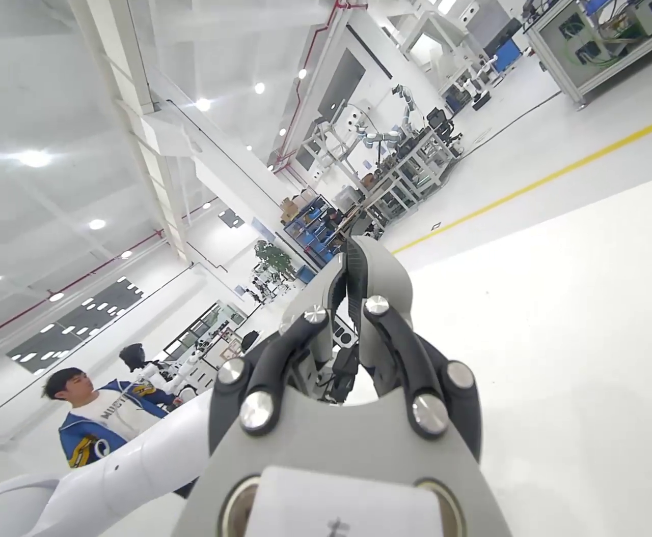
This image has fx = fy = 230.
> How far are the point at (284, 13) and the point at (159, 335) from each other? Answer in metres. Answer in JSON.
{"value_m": 7.41}
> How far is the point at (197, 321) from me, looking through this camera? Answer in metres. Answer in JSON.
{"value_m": 5.99}
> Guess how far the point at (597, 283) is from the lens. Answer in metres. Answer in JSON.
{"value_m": 0.30}
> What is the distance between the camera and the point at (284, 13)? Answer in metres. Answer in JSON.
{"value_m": 3.86}
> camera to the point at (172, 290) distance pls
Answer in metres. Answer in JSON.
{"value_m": 6.30}
